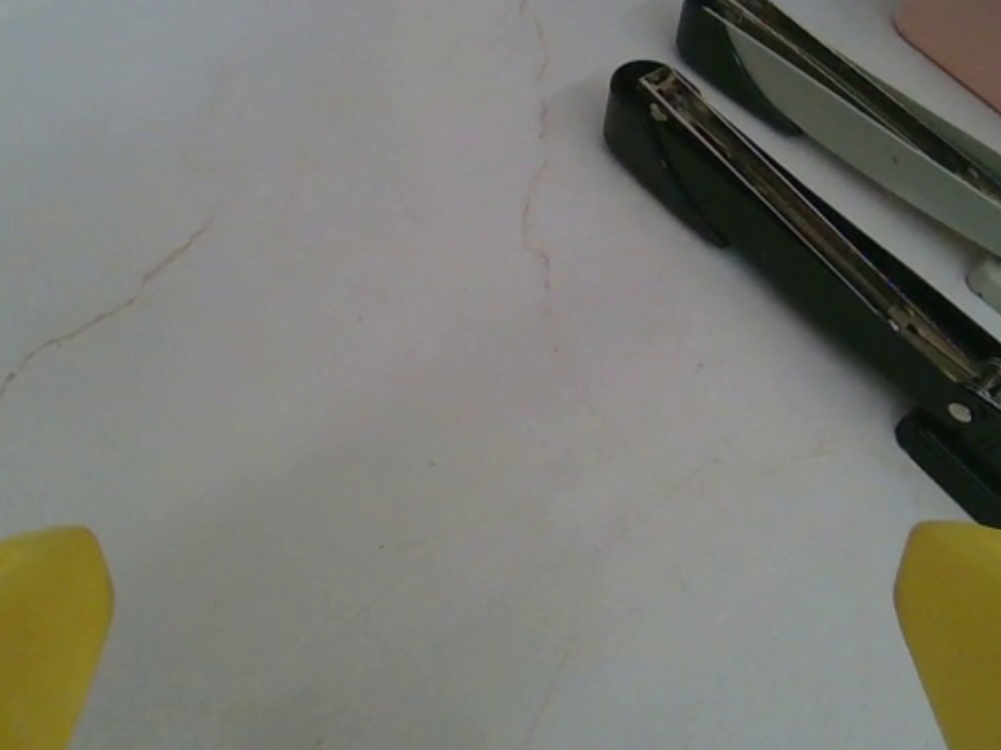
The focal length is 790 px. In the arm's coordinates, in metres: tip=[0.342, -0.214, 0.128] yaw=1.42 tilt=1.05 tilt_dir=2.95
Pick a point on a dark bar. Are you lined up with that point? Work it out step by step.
Dark bar: pixel (809, 263)
Going straight down, the gripper lands at: (466, 684)
Error right in the image ≈ 0.097 m
Error up in the image ≈ 0.107 m
Image right, in the arm's axes = (cos(yaw), sin(yaw)) = (cos(1.42), sin(1.42)) = (0.150, 0.989)
Image up, in the arm's axes = (-sin(yaw), cos(yaw)) = (-0.989, 0.150)
Move = error right × image right + error up × image up = 0.097 × (0.150, 0.989) + 0.107 × (-0.989, 0.150) = (-0.091, 0.112) m
Target = tip + move = (0.342, -0.214) + (-0.091, 0.112) = (0.251, -0.102) m
Distance to move = √((-0.091)² + 0.112²) = 0.144 m
Lined up (within 0.02 m)? 0.144 ≥ 0.02, so no
